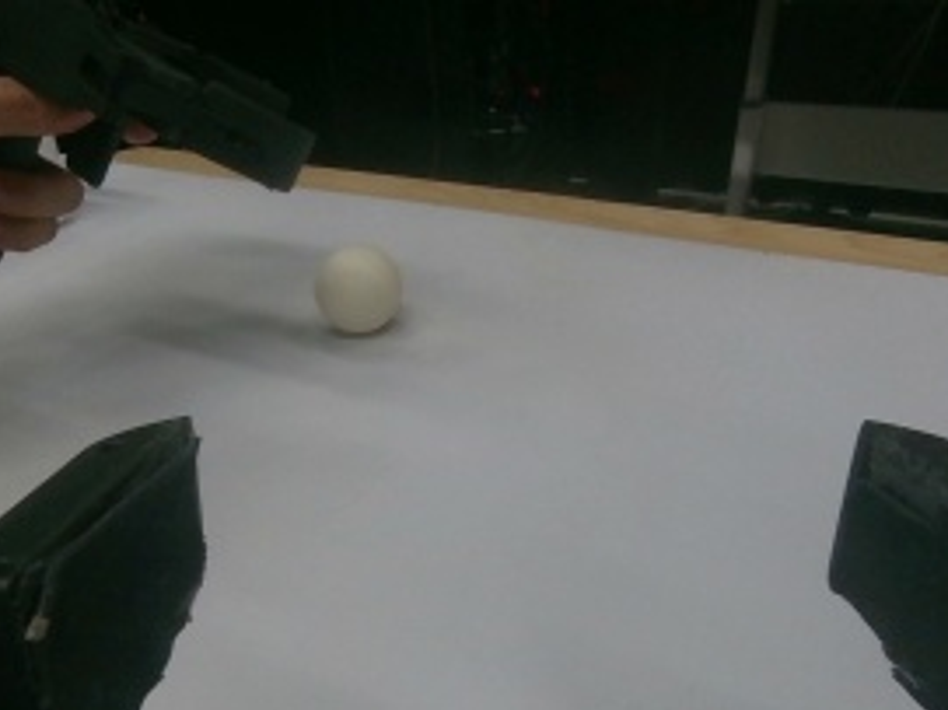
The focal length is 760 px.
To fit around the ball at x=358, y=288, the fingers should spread 37 mm.
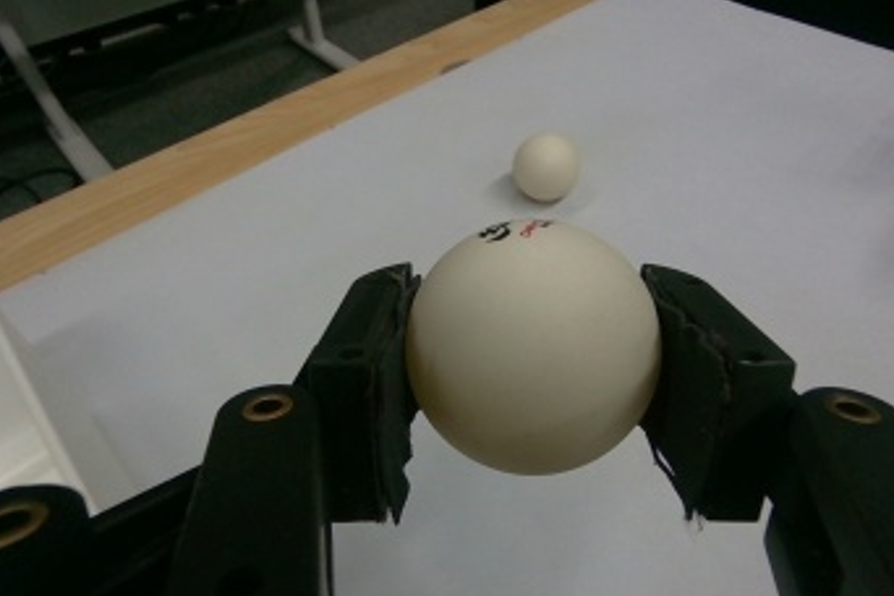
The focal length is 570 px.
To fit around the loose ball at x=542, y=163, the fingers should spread 38 mm.
